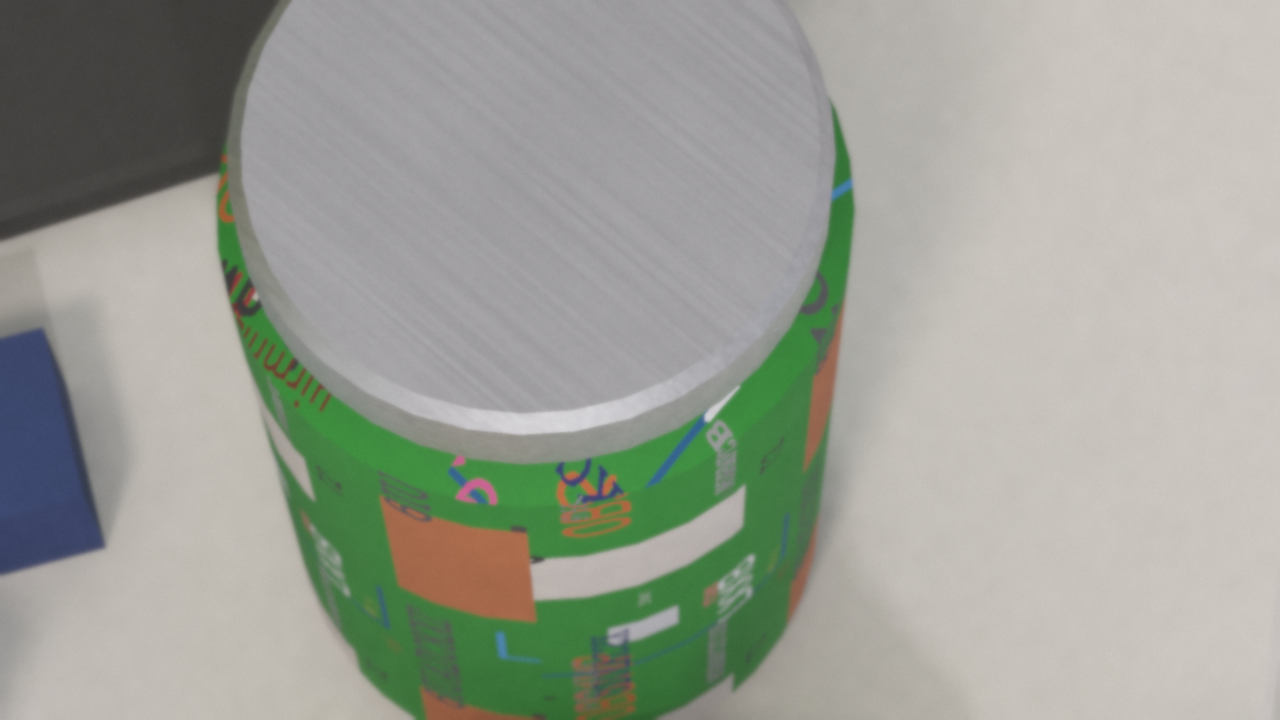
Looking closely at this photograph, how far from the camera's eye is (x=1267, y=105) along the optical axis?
64.4 centimetres

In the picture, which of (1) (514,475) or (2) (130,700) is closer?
(1) (514,475)

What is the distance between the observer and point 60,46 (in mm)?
636

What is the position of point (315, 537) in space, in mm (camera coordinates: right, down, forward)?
(-47, 26, 546)

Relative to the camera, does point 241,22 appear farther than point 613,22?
Yes

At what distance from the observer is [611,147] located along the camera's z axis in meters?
0.478

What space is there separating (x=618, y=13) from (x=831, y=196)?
37 mm

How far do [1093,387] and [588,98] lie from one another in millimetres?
170

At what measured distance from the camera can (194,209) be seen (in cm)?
63.8

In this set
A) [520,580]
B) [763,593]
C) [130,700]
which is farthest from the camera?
[130,700]

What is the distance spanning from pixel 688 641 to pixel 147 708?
0.331 ft

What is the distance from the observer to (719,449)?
485 mm

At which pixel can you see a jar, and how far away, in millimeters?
(543, 337), 469 millimeters

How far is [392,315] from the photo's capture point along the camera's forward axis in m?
0.470

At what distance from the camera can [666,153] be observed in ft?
1.568

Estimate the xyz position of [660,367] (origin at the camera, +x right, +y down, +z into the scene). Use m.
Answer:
(0.003, 0.001, 0.468)

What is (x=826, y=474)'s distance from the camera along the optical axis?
62.1cm

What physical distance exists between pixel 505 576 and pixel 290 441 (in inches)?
1.34
